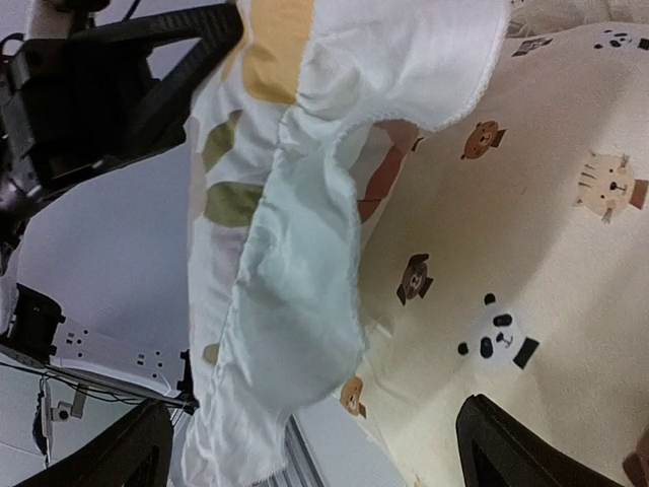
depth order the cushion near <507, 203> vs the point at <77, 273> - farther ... The point at <77, 273>
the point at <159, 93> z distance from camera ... 121 millimeters
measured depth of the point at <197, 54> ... 117 millimeters
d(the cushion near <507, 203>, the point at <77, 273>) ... 653 millimeters
